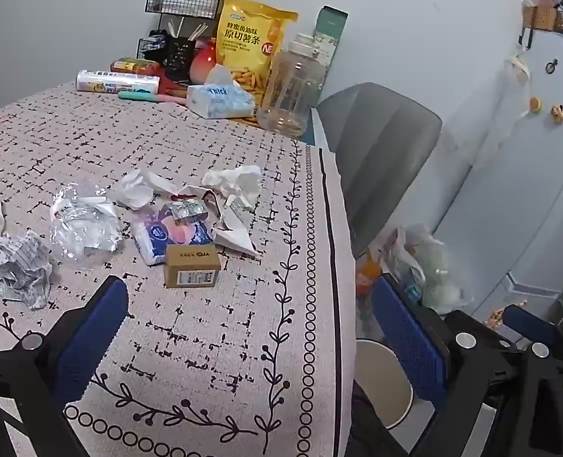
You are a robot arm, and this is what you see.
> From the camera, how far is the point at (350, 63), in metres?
0.964
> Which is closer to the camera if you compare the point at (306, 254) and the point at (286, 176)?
point at (306, 254)
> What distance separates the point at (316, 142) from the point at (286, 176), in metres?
0.238
